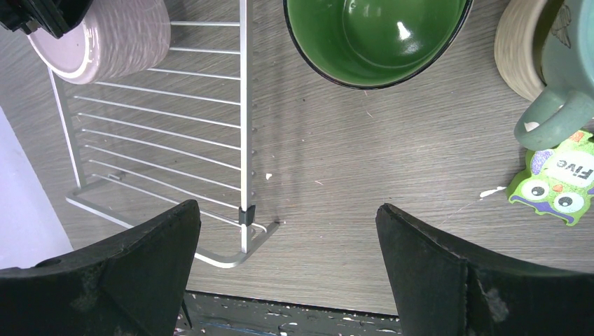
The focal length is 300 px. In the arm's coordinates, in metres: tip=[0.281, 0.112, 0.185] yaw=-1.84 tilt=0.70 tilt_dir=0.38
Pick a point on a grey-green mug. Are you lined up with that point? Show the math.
Grey-green mug: pixel (560, 112)
Spot straight below the gripper: (370, 137)
Offset right in the picture ≈ 0.107 m
Offset up in the picture ≈ 0.048 m
Picture right, in the arm's axes = (cos(yaw), sin(yaw)) = (cos(-1.84), sin(-1.84)) = (-0.266, -0.964)
Picture up, in the arm's axes = (-sin(yaw), cos(yaw)) = (0.964, -0.266)
Move = offset right · picture right + offset up · picture up = 0.107 · (-0.266, -0.964) + 0.048 · (0.964, -0.266) = (0.018, -0.116) m
Target = tip + move = (0.281, 0.112) + (0.018, -0.116) = (0.299, -0.004) m
Length of the move = √(0.018² + (-0.116)²) = 0.117 m
Lined up (within 0.02 m)? 0.117 ≥ 0.02, so no
